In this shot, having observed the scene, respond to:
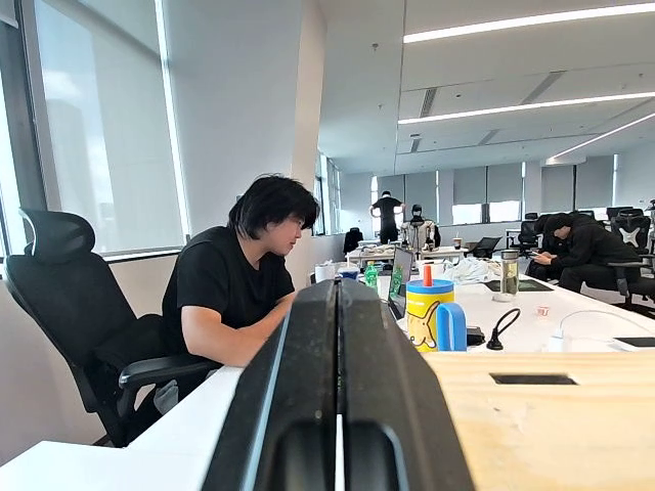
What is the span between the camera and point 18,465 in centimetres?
41.3

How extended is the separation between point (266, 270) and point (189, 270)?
22.8cm

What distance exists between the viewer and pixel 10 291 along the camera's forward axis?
823 mm

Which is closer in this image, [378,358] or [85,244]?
[378,358]

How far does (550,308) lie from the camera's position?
1029 mm

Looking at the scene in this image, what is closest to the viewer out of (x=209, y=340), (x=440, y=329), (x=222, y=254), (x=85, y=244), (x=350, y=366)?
(x=350, y=366)

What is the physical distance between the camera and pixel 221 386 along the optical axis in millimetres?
648

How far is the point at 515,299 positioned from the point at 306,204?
0.873 metres

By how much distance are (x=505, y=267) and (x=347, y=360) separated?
4.532 feet

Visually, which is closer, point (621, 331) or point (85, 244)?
point (621, 331)

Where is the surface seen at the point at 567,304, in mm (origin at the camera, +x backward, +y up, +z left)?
(-1072, -124, -804)

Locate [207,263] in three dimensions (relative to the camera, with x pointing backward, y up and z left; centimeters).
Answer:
(-85.3, 1.3, 35.0)

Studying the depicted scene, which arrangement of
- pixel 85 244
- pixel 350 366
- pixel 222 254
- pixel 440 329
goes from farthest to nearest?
pixel 85 244
pixel 222 254
pixel 440 329
pixel 350 366

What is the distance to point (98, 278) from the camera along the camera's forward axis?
1.088m

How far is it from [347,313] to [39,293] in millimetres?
1155

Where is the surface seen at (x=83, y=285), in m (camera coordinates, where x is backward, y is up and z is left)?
(-1.017, -0.057, 0.821)

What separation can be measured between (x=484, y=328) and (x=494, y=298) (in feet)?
1.223

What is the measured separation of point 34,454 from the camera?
43.9 centimetres

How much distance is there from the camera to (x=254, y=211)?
0.895m

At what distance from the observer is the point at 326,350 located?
0.207 feet

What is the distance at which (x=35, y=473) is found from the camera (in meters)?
0.402

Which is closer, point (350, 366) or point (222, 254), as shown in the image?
point (350, 366)

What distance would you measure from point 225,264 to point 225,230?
134 mm
